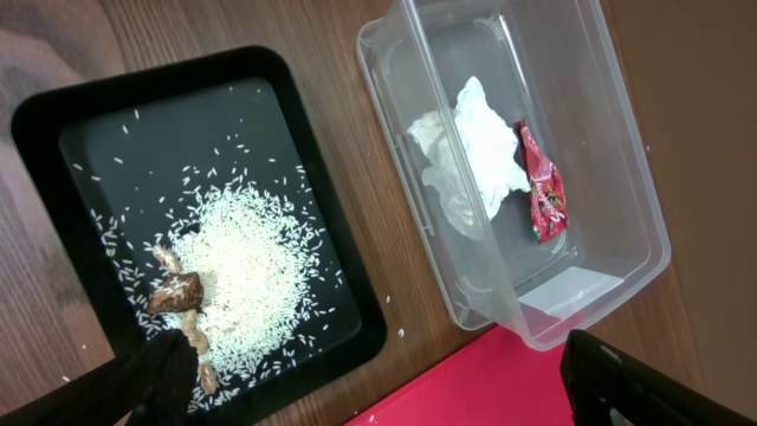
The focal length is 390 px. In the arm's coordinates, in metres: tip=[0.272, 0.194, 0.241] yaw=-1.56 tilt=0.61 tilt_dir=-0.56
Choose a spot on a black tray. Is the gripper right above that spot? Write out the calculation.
Black tray: pixel (217, 102)
Going straight down, the gripper lands at: (275, 264)
Error right in the picture ≈ -0.050 m
Error up in the picture ≈ 0.137 m
Picture right, in the arm's axes = (cos(yaw), sin(yaw)) = (cos(-1.56), sin(-1.56)) = (0.011, -1.000)
Picture up, in the arm's axes = (-sin(yaw), cos(yaw)) = (1.000, 0.011)
Move = error right · picture right + error up · picture up = -0.050 · (0.011, -1.000) + 0.137 · (1.000, 0.011) = (0.136, 0.052) m
New position = tip + move = (0.272, 0.194) + (0.136, 0.052) = (0.408, 0.246) m
Distance to move = √(0.136² + 0.052²) = 0.146 m
Lined up (within 0.02 m)? 0.146 ≥ 0.02, so no
